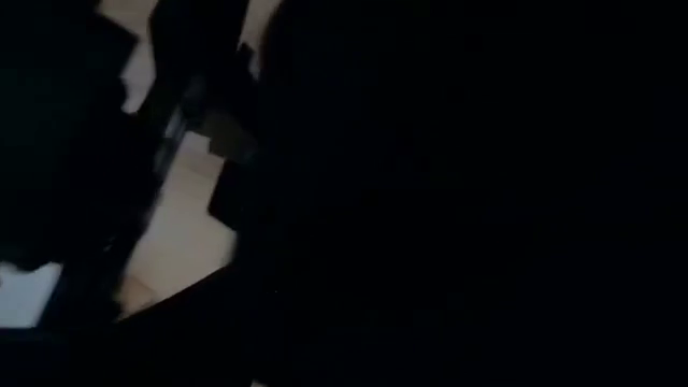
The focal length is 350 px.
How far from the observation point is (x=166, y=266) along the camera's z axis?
301mm

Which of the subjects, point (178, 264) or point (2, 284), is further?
point (2, 284)

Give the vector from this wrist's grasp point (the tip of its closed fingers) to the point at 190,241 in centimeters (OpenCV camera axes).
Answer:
(-13.7, 1.9, 17.5)

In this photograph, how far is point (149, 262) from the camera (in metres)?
0.313

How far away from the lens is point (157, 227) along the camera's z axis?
305 mm

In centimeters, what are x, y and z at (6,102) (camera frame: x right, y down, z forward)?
(-7.1, -1.9, 7.2)

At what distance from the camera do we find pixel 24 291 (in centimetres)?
38.3

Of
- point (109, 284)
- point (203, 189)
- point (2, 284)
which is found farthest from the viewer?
point (2, 284)

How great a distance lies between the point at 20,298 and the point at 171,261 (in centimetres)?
24.1

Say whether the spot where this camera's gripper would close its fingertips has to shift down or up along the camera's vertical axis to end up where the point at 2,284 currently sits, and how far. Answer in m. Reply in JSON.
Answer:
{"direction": "down", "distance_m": 0.087}

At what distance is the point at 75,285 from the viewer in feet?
0.382

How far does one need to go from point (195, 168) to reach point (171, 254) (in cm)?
8.0

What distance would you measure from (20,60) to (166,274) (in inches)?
10.37

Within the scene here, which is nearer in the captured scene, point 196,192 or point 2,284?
point 196,192

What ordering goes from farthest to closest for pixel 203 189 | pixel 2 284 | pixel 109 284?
pixel 2 284 → pixel 203 189 → pixel 109 284

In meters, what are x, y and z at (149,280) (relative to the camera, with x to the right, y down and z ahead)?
(-0.177, 0.076, 0.313)

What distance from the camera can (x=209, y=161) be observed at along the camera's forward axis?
0.271 meters

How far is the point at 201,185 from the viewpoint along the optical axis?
0.276 m

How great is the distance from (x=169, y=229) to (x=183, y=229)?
0.019 meters

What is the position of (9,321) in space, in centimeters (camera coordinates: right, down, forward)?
(-39.2, 14.7, 40.3)

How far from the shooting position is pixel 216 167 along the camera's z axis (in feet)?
0.877

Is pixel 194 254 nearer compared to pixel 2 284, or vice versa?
pixel 194 254

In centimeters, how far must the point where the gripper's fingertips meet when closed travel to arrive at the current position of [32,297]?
44.7

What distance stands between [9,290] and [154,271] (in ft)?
0.797

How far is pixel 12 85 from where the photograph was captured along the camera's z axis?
72 millimetres
